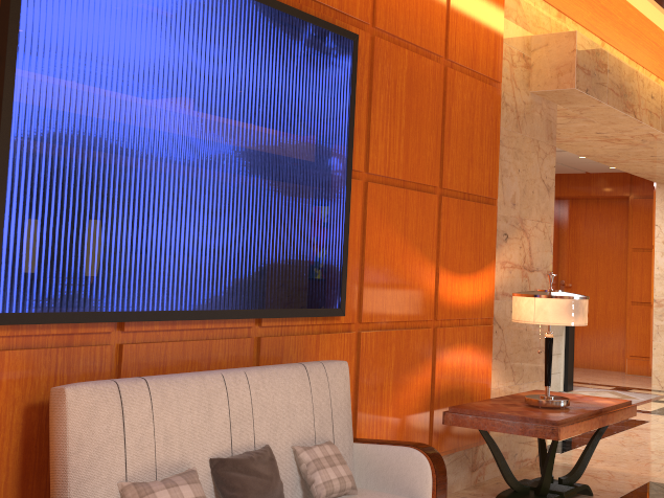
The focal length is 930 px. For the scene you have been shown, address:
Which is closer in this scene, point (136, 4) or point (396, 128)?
point (136, 4)

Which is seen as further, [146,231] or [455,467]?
[455,467]

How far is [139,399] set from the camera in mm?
3395

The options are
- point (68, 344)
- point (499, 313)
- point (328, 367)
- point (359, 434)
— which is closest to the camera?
point (68, 344)

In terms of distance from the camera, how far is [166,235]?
3754 millimetres

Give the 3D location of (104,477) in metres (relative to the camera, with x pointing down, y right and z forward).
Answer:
(0.76, -0.76, 3.23)

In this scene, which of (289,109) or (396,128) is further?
(396,128)

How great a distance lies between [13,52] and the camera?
10.4 feet

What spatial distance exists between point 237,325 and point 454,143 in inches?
85.5

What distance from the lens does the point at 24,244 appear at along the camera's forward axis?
3.24 m

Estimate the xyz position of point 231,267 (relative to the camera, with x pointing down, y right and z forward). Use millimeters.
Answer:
(77, -430, 4059)

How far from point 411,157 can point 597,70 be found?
233 cm

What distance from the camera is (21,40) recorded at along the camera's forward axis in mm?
3198

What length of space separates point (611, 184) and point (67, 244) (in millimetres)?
11782

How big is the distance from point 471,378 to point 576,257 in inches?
361

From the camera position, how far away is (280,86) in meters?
4.28

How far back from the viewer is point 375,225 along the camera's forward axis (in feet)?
16.5

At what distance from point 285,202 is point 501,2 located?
2.74 m

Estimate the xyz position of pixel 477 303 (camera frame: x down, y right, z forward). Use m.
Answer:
(0.36, 0.95, 6.00)

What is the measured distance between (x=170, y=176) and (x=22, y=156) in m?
0.67

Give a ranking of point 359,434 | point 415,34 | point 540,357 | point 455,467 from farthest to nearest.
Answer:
point 540,357
point 455,467
point 415,34
point 359,434

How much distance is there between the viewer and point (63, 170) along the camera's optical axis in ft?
11.0

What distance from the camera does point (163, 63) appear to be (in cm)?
371
